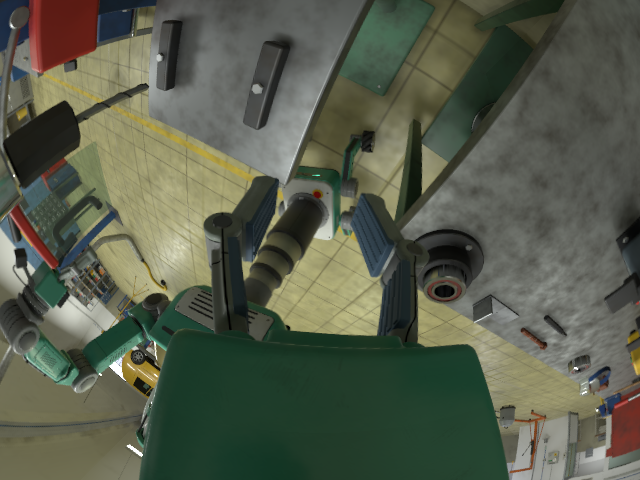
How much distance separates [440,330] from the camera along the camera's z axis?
2035 millimetres

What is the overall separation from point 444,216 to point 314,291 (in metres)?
2.030

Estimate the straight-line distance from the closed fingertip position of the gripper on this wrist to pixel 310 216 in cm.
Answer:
84.3

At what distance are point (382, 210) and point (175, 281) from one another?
4609 millimetres

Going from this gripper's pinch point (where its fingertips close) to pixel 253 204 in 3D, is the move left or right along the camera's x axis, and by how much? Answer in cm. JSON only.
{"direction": "left", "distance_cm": 2.6}

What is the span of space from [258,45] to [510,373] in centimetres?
383.6

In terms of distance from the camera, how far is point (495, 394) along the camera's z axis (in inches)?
111.24

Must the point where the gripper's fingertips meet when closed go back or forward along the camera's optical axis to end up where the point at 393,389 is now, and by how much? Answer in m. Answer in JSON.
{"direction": "back", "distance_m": 0.087}

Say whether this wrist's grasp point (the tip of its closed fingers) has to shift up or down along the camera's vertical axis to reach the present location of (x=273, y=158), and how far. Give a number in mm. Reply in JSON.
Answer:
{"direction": "up", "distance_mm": 87}

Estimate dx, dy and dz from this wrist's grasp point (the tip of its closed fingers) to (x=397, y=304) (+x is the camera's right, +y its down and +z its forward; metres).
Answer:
(0.027, 0.036, -0.048)

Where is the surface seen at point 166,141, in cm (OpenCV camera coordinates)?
(-125.8, -80.7, 162.9)

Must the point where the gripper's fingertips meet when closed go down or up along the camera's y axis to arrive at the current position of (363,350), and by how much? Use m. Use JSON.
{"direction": "down", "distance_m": 0.037}

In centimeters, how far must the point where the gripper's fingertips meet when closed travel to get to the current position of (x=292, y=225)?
77.9

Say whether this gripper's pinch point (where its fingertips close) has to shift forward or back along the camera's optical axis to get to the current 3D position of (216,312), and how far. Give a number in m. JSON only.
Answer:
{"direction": "back", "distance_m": 0.060}

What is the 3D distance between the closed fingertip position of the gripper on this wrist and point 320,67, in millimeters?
167

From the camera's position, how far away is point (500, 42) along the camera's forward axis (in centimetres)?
47.0

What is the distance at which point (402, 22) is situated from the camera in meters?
0.673

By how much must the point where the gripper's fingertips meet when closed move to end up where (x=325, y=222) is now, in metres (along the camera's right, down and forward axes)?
(0.026, -0.063, 0.956)

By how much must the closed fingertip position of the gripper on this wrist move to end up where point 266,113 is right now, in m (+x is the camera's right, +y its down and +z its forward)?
(-0.056, -0.122, 0.111)

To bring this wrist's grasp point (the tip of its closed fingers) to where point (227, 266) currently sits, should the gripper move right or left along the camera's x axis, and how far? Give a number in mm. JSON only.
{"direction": "left", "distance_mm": 28}
